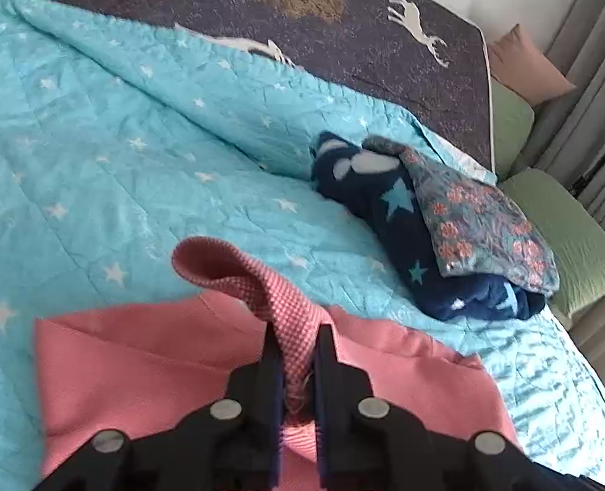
Input: Compute the depth of point (x=385, y=273) in camera coordinates. In m, please. Return JSON.
Output: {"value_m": 0.416}
Input: Compute the depth of point (x=395, y=291) in camera coordinates. In m, please. Return JSON.
Output: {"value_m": 0.401}
Input: Compute the depth of point (x=464, y=316) in camera coordinates. In m, please. Return JSON.
Output: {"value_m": 0.414}
